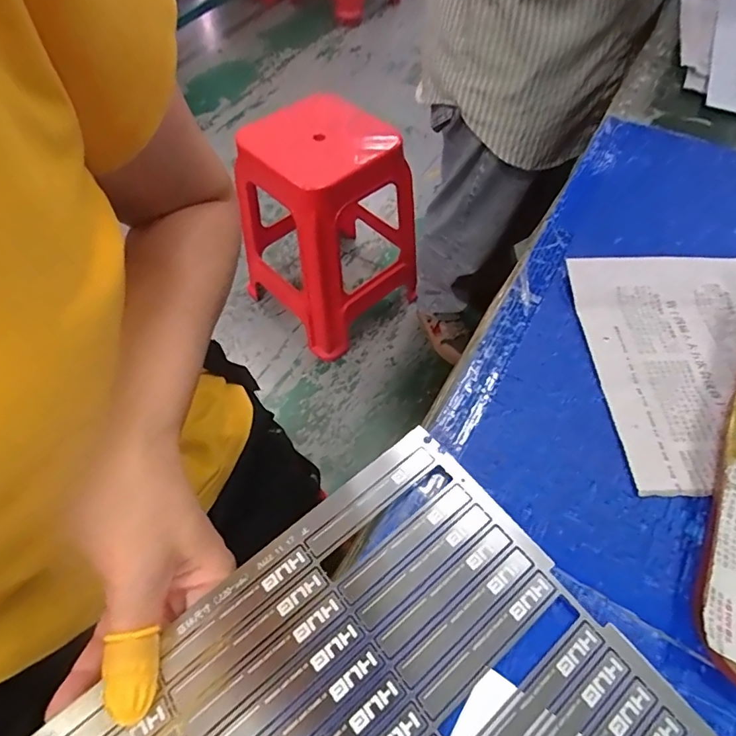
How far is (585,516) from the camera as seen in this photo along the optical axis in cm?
23.9

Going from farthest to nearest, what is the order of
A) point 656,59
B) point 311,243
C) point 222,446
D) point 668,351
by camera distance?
1. point 311,243
2. point 656,59
3. point 222,446
4. point 668,351

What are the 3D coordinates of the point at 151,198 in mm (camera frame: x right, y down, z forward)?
(-131, -103, 297)

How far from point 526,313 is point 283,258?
1.24 meters

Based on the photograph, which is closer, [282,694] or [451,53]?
[282,694]

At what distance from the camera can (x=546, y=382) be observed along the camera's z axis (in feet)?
0.93

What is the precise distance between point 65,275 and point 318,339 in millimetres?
1046

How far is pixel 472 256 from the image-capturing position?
1.01m

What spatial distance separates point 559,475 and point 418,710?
5.02 inches

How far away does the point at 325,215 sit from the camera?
0.99 meters

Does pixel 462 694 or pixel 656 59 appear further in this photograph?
pixel 656 59

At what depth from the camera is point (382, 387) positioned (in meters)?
1.23

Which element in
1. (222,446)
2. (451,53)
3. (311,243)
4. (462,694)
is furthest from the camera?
(311,243)

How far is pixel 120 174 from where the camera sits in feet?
0.92

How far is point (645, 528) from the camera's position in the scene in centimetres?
23.5

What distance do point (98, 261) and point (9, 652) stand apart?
255mm

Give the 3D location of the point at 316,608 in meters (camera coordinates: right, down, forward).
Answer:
(-0.023, 0.108, 0.216)

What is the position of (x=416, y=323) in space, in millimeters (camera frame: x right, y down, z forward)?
(140, -130, 1385)

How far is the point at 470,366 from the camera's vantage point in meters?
0.29

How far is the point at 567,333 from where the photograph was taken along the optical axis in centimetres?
30.0

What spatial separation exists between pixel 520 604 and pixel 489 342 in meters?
0.15

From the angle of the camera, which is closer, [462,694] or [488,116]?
[462,694]

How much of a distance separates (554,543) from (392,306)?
1233 mm
